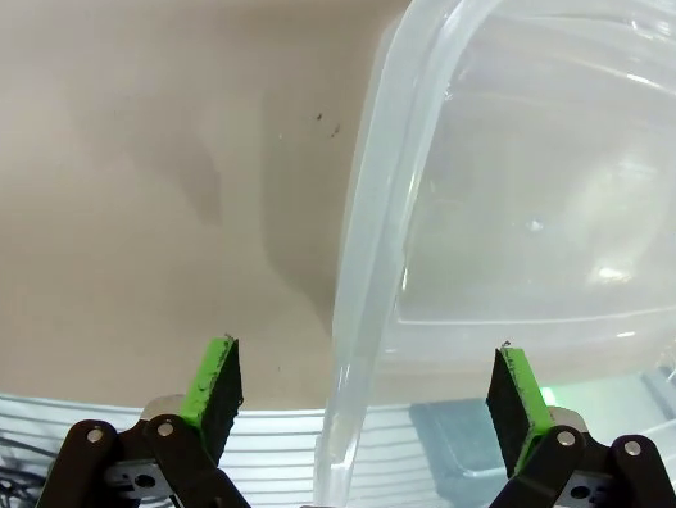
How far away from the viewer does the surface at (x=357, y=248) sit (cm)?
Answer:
Roughly 19.4 cm.
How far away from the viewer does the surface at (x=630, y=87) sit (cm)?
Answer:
Roughly 17.3 cm.
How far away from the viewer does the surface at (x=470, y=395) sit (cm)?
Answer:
Roughly 26.0 cm.
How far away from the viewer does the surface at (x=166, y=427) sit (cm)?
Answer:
Roughly 9.7 cm.
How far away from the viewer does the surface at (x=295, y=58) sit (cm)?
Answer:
Roughly 15.1 cm.
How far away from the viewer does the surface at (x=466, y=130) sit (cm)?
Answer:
Roughly 17.4 cm.
